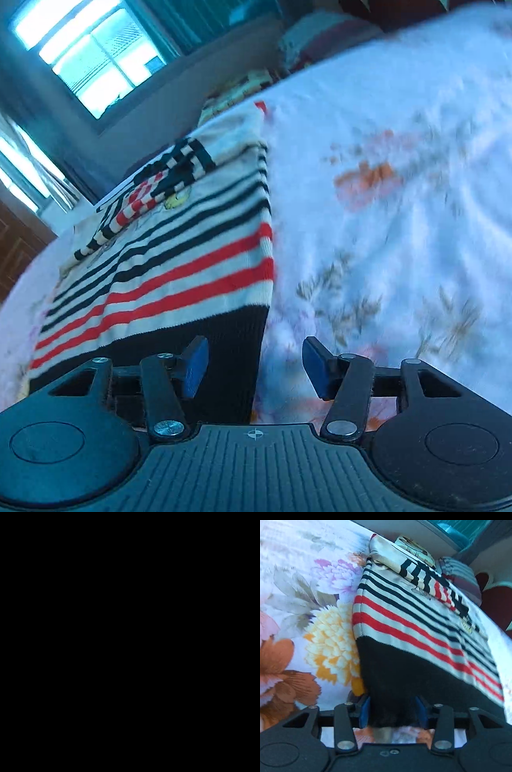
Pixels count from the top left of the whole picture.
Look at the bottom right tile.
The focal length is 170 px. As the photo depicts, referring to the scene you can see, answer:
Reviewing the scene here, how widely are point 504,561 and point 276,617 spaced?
2494 mm

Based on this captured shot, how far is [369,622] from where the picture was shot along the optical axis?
185 mm

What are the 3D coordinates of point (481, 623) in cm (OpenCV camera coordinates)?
(33.6, -8.6, 51.1)

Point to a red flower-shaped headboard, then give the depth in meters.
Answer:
(501, 601), 1.450 meters

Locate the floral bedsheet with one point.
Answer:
[277, 608]

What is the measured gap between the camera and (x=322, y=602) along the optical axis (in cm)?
16.9

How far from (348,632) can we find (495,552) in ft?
7.991

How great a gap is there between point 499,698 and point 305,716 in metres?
0.389

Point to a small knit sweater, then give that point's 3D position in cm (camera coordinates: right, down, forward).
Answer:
[412,624], at (4.0, -3.4, 24.6)

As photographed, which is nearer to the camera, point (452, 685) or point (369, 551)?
point (452, 685)

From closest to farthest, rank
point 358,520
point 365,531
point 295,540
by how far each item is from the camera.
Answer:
1. point 295,540
2. point 365,531
3. point 358,520

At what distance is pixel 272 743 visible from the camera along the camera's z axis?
50 mm

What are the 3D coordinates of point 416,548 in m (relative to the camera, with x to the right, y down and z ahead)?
(0.277, -0.941, 1.365)

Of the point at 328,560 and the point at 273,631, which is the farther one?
the point at 328,560

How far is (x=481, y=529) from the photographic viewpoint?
139.5 cm

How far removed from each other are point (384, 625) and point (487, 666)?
29.3 centimetres

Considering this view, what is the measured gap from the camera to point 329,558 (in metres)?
0.223

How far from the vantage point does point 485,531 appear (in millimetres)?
1373

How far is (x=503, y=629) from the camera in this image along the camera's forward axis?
1353 millimetres

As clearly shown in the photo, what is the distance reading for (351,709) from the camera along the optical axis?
103mm
